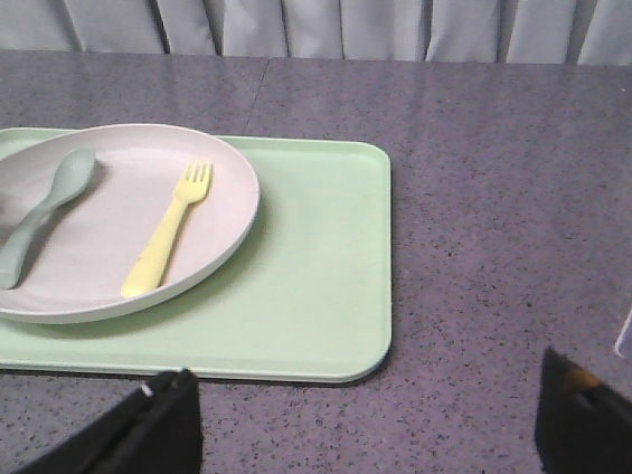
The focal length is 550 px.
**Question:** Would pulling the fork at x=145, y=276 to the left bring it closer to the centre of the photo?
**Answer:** no

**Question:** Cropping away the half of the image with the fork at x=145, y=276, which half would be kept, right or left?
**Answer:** right

